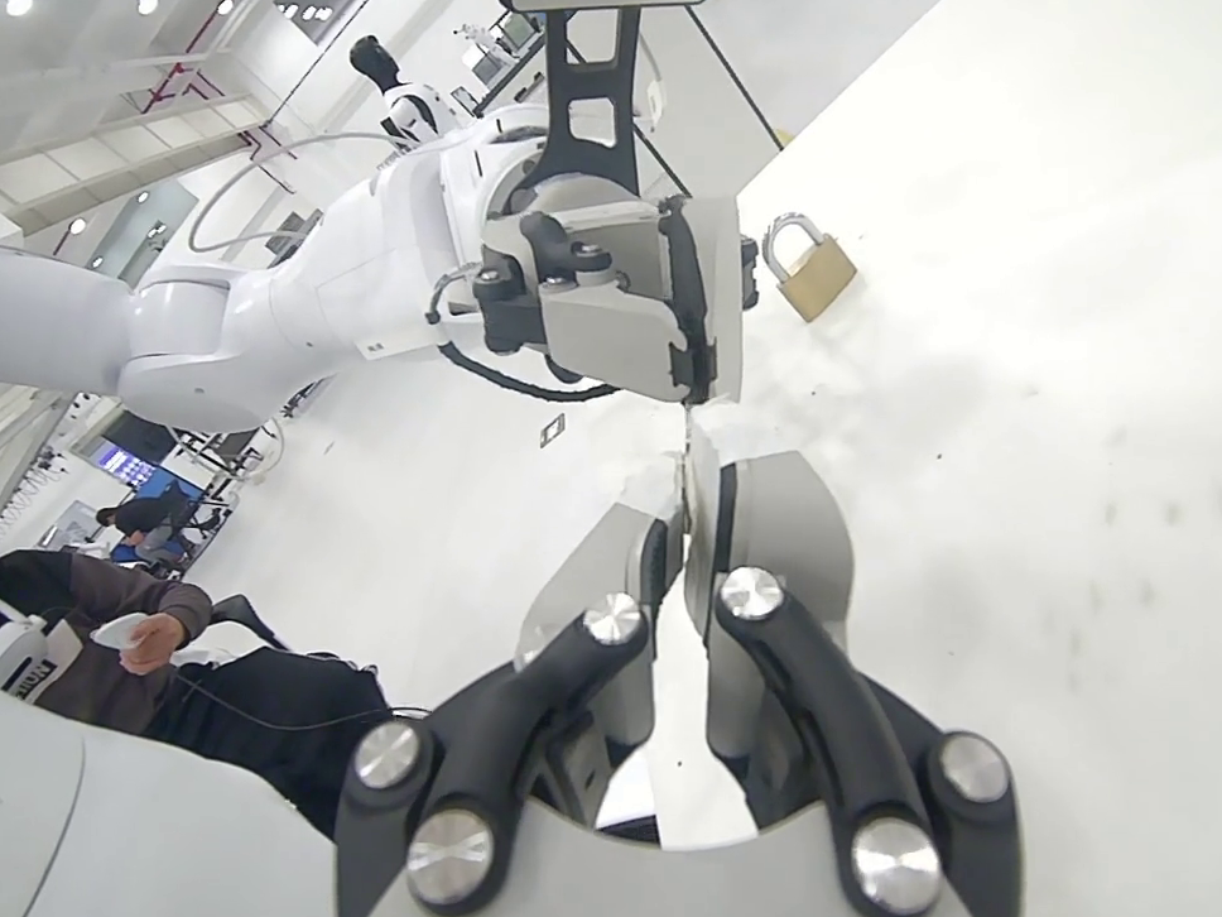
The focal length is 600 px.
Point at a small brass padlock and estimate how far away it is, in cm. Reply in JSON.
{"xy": [826, 268], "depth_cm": 37.4}
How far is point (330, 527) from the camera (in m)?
3.686
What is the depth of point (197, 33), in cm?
536.9
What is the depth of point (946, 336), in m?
0.300
